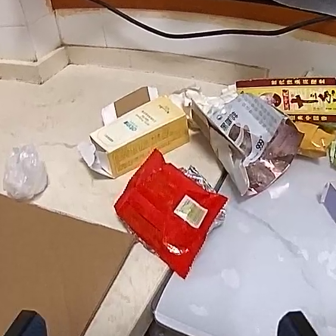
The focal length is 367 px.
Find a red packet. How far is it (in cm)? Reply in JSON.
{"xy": [172, 210], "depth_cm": 36.1}
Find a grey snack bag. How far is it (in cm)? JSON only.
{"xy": [249, 137], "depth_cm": 43.6}
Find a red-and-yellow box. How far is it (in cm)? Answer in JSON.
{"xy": [294, 102], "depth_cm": 48.2}
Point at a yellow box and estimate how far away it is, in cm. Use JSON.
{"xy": [139, 136], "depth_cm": 45.9}
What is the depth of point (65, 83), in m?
0.675
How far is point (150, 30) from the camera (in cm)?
59.9
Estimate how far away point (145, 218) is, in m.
0.372
